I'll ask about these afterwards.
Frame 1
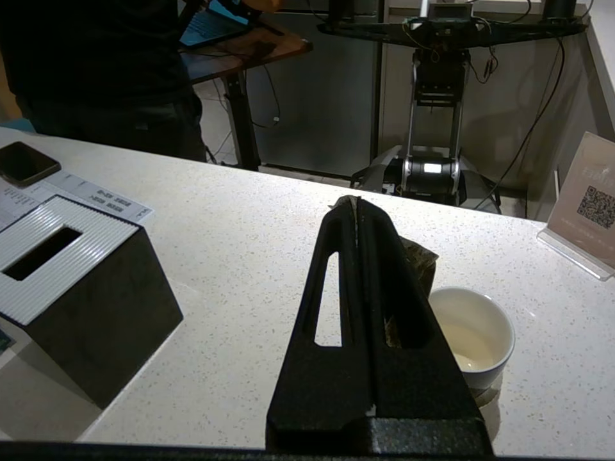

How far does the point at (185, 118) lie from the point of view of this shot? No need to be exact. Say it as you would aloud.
nine hundred seventy millimetres
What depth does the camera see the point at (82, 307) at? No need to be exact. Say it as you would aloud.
three hundred seventy-three millimetres
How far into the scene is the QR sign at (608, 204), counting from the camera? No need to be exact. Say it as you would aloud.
four hundred sixty-eight millimetres
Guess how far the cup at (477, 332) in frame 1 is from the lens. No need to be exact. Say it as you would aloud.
three hundred eighty-four millimetres
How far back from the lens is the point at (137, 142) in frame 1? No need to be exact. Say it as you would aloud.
nine hundred forty-nine millimetres
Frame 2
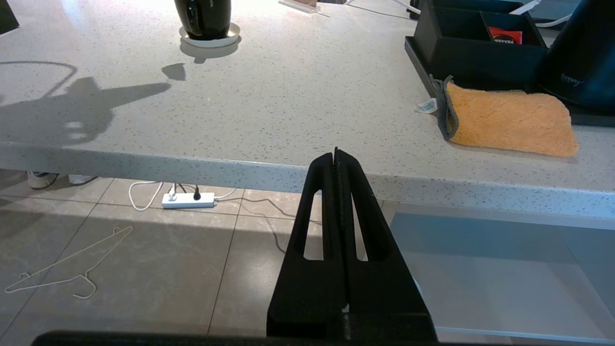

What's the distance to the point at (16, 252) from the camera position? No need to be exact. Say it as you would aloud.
one thousand one hundred fifty-seven millimetres
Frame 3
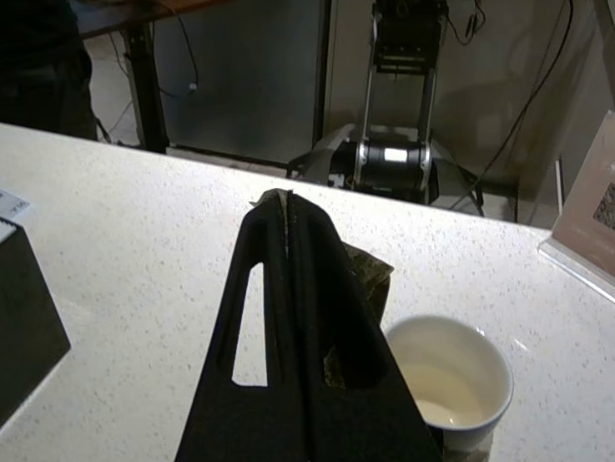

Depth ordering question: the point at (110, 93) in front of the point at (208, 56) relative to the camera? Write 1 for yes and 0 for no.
0
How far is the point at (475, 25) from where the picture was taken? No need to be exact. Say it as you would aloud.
one thousand four hundred thirty-six millimetres
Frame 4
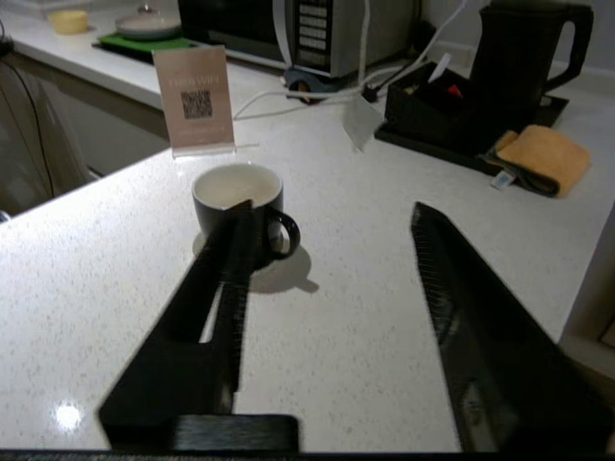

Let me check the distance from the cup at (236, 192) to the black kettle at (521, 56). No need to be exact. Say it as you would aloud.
five hundred fifty-eight millimetres
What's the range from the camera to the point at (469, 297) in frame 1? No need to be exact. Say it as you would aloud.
three hundred eighty-five millimetres
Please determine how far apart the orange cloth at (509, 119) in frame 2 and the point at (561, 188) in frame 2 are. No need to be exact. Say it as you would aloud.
ninety-two millimetres
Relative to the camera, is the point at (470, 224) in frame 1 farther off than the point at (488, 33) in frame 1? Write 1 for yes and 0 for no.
0
